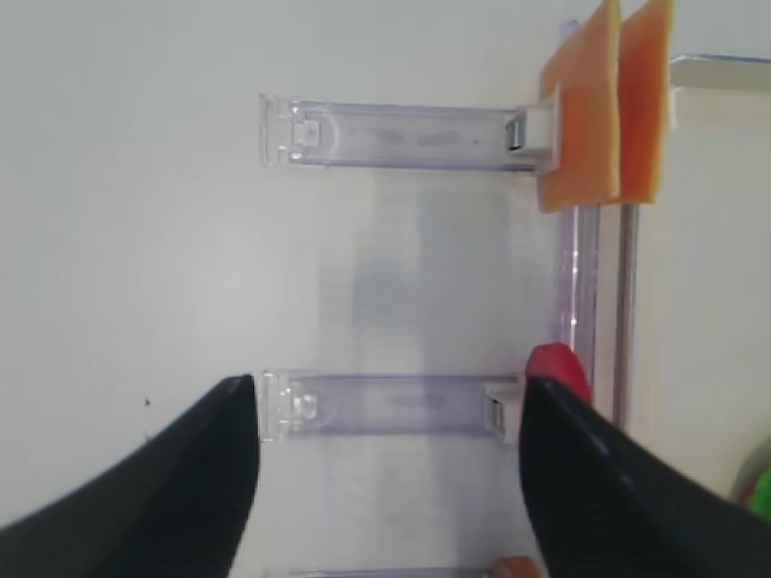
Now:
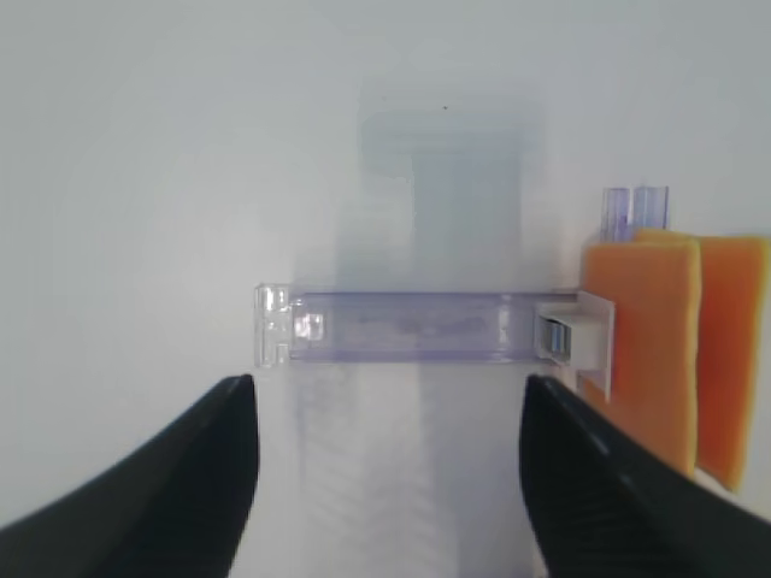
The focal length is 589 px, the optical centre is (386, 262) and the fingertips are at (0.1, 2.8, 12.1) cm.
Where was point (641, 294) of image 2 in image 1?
[578, 67]
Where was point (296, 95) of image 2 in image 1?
out of view
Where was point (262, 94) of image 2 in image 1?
out of view
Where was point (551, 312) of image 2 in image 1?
[513, 117]
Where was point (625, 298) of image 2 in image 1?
[567, 77]
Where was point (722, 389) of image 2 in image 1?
[640, 124]
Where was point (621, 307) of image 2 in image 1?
[564, 87]
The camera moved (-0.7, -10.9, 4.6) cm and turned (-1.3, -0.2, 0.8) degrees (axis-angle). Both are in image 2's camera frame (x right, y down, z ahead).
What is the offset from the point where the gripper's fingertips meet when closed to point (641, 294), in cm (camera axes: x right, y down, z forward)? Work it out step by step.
Same point in image 1: (578, 67)
Lens distortion: small
Without the rotation = (578, 67) rotated by (1.3, 0.2, -0.8) degrees = (579, 49)
Disparity in y = 49 − 294 = -245 px
Pixels from centre = 49 − 262 = -213 px
Depth = (focal length × move down − pixels from centre × move ahead) ÷ disparity = (589 × (-10.9) − (-213) × 4.6) ÷ (-245) = (-6420.1 − (-979.8)) ÷ (-245) = -5440.3 ÷ (-245) = 22.2 cm
Right of the camera = (x − centre x) × depth ÷ focal length = (641 − 386) × 22.2 ÷ 589 = 9.6 cm
Down from the camera = (y − centre y) × depth ÷ focal length = (294 − 262) × 22.2 ÷ 589 = 1.2 cm
Offset = (right, down, depth) − fingertips = (9.6, 1.2, 22.2) − (0.1, 2.8, 12.1) = (9.5, -1.6, 10.1) cm
Would closing now pinch that exact spot? no
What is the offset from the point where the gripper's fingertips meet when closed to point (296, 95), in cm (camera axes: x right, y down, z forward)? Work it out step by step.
Same point in image 1: out of view, so can't triangulate
Depth by eye ≈ 27.1 cm
Right of the camera = (x − centre x) × depth ÷ focal length = (296 − 386) × 27.1 ÷ 589 = -4.1 cm
Down from the camera = (y − centre y) × depth ÷ focal length = (95 − 262) × 27.1 ÷ 589 = -7.7 cm
Offset = (right, down, depth) − fingertips = (-4.1, -7.7, 27.1) − (0.1, 2.8, 12.1) = (-4.2, -10.5, 15.0) cm
Would closing now pinch that exact spot? no
